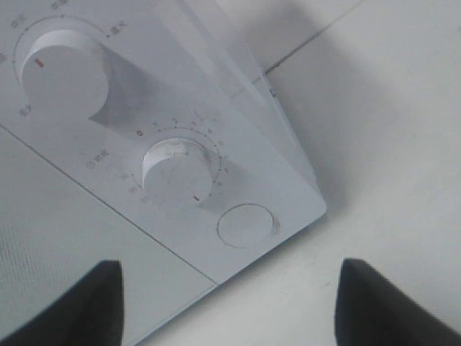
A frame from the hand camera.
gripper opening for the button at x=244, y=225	0.036 m
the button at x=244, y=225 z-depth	0.285 m
